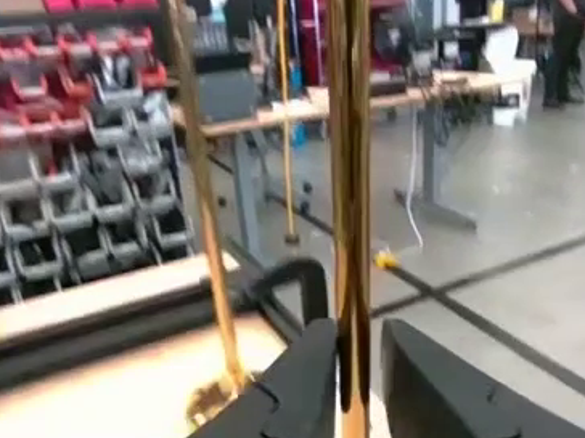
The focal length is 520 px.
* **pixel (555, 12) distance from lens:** 4.9 metres
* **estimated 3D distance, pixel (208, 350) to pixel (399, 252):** 2.1 metres
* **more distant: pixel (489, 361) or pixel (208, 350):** Pixel (489, 361)
